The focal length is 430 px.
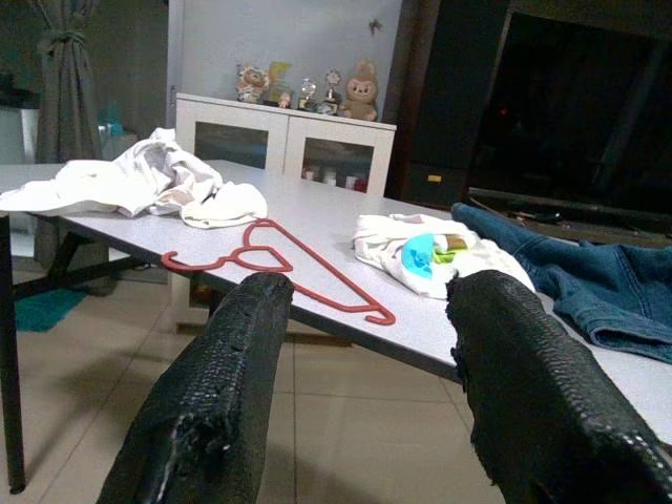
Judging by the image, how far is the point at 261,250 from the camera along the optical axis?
0.576 metres

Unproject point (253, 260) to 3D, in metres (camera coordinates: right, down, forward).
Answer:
(-0.101, 0.020, 0.530)

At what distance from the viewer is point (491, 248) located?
536 millimetres

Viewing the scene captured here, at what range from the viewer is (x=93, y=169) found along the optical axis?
78.3 centimetres

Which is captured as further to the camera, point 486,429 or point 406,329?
point 406,329

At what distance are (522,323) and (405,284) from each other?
1.484ft

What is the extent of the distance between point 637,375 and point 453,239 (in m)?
0.263

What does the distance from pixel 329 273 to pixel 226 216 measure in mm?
240

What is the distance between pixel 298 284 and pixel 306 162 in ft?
3.817

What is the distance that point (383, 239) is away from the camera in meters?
0.596

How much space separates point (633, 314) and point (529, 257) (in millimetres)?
152

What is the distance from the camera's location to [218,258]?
51.2cm

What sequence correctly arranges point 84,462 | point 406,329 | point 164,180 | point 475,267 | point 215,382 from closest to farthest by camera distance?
point 215,382 < point 406,329 < point 475,267 < point 164,180 < point 84,462

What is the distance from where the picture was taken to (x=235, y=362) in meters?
0.065

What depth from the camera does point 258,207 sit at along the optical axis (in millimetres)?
738

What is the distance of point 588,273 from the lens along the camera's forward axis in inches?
22.52

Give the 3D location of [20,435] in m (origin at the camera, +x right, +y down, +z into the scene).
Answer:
(-0.700, 0.426, 0.950)

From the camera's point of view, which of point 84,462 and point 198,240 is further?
point 84,462

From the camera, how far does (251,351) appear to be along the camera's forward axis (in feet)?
0.227

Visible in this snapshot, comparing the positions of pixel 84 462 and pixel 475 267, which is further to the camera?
pixel 84 462

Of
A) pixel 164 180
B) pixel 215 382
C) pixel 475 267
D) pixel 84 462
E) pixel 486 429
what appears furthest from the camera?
pixel 84 462

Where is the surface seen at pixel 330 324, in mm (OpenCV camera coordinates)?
(-4, 78, 411)

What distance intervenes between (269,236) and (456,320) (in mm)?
556
